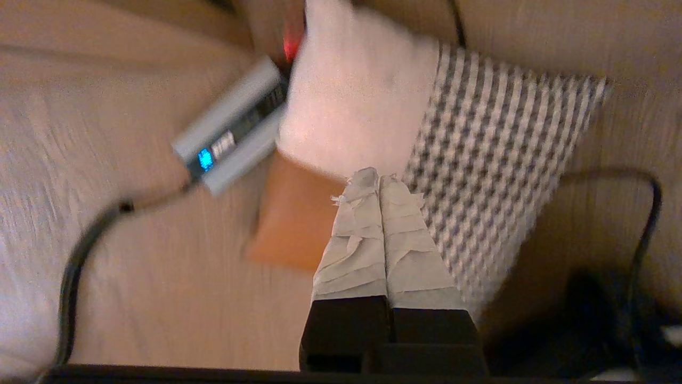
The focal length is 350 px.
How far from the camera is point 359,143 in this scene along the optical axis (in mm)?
438

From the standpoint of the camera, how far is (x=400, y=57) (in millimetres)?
428

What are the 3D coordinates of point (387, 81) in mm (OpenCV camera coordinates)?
(57, -141, 425)

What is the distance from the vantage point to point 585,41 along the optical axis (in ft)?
1.665

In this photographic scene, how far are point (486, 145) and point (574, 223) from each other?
280 mm

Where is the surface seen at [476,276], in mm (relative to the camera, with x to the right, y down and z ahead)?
(195, 114, 499)

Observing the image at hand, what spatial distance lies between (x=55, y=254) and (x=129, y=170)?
0.261 metres

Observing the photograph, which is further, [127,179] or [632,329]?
[127,179]

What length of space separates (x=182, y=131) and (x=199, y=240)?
204mm

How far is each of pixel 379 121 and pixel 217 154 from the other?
10.39 inches

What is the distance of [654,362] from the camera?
376 mm

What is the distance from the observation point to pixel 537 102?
445 mm

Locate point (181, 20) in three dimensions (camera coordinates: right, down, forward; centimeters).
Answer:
(-14.9, -16.5, 32.3)

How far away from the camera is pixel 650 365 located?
37.5cm

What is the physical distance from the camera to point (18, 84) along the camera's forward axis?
545 millimetres

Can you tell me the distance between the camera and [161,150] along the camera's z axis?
0.600 m

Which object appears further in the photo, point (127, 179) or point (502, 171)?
point (127, 179)

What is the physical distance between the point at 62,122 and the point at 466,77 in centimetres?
66.7

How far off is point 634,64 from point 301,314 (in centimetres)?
69.4

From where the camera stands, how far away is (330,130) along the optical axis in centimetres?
43.9
